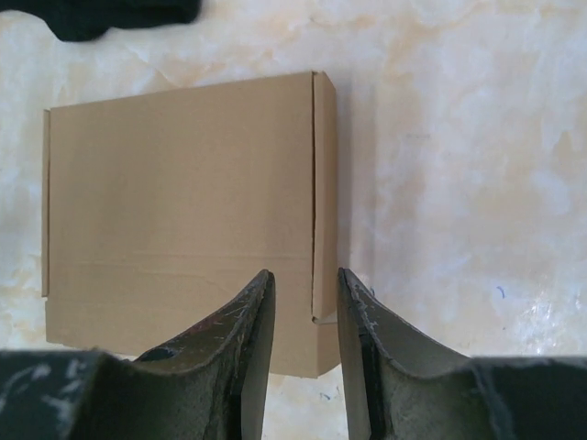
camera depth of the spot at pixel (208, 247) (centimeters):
23.0
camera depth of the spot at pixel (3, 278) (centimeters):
34.1
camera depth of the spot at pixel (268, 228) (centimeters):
21.6
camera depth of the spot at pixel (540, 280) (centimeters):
19.3
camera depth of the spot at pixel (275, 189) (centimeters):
21.5
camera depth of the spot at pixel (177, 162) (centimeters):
23.9
